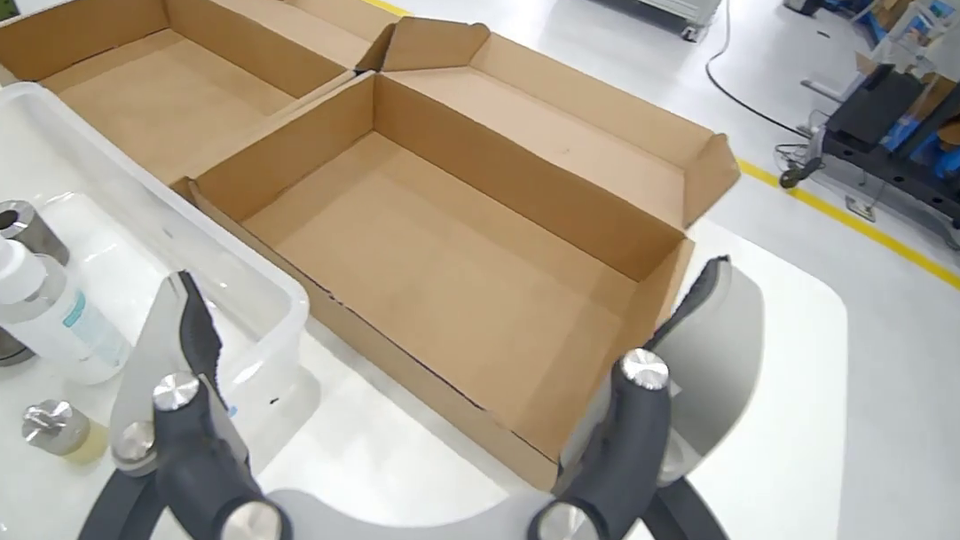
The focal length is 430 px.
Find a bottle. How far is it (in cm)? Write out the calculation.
Location: (31, 295)
Edges: (10, 332), (60, 265)
Size in pixels = √((60 - 10)² + (332 - 265)²) = 84 px
Real size ≈ 4.2 cm
Depth = focal length · real size / size in pixels = 430 · 4.2 / 84 = 21.5 cm
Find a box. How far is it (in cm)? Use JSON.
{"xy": [177, 65], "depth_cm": 49.1}
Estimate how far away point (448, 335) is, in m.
0.322
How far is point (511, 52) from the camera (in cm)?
55.5
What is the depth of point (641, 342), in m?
0.275
